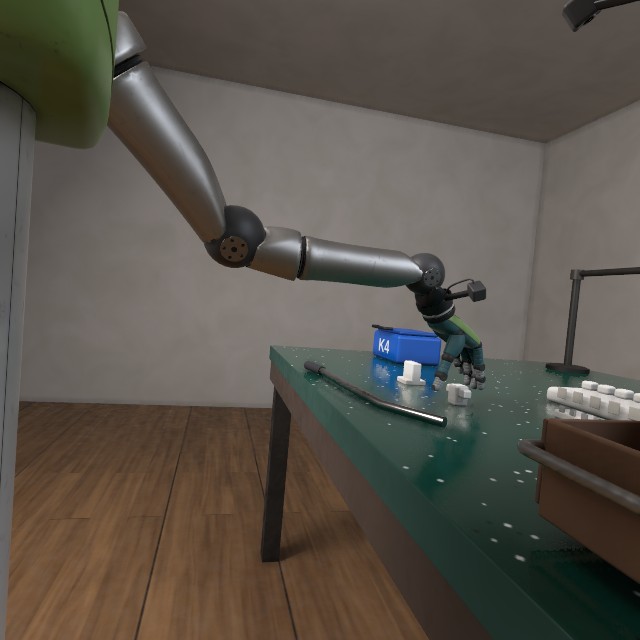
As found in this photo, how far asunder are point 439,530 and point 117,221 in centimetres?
350.4

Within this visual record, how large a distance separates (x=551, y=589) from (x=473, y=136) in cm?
429.4

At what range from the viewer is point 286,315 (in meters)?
3.659

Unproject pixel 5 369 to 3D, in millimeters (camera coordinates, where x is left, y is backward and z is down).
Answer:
(201, -279, 32)

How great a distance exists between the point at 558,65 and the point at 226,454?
3242 mm

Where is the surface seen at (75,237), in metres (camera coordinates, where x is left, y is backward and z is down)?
(1.829, -3.263, -0.617)

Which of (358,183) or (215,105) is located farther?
(358,183)

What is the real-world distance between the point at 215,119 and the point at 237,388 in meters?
2.157

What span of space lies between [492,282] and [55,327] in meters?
3.709

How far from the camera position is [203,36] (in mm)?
2876

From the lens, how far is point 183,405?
11.519ft

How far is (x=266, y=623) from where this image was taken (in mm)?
1236

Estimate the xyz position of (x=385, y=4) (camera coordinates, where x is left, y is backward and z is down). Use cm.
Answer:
(-36.4, -242.5, -175.4)

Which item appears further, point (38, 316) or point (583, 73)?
point (38, 316)

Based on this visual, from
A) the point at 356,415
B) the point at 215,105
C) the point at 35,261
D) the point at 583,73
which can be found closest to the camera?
the point at 356,415

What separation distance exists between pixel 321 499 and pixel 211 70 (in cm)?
312.0

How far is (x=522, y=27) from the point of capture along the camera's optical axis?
8.262 ft

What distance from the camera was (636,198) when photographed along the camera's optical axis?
3170 mm

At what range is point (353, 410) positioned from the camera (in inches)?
27.57

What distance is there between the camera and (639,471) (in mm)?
258

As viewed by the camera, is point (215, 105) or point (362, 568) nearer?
point (362, 568)

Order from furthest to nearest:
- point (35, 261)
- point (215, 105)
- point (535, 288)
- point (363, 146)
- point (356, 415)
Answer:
1. point (535, 288)
2. point (363, 146)
3. point (215, 105)
4. point (35, 261)
5. point (356, 415)

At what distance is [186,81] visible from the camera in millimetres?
3376
